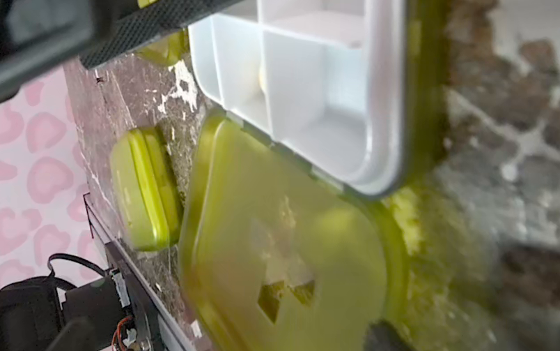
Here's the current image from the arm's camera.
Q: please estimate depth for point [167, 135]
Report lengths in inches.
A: 10.5
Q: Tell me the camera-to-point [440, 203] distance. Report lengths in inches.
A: 4.3
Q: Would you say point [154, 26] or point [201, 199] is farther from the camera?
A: point [201, 199]
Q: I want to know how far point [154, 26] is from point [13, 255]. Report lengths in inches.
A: 29.7
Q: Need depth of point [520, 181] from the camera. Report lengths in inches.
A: 3.6
